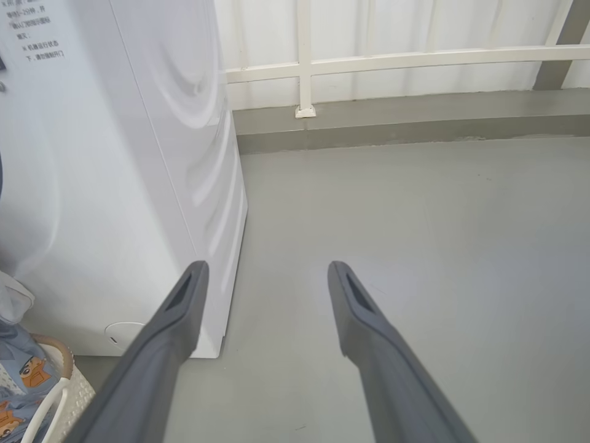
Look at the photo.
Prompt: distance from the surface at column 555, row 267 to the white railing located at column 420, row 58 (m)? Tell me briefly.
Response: Estimated: 0.691 m.

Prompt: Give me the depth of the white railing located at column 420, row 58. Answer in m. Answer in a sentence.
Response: It's about 0.957 m away.

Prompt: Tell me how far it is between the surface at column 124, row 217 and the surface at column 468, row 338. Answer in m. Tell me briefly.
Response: Best guess: 0.518 m.

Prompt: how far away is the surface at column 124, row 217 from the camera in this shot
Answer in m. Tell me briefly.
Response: About 0.272 m.

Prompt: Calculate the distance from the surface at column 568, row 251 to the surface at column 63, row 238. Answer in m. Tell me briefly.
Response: Straight line: 0.832 m.

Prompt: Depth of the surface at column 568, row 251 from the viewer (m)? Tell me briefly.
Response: About 0.622 m.

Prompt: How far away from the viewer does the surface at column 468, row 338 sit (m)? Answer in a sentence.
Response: The depth is 0.497 m.

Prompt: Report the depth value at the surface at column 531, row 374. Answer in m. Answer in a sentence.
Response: It's 0.451 m away.

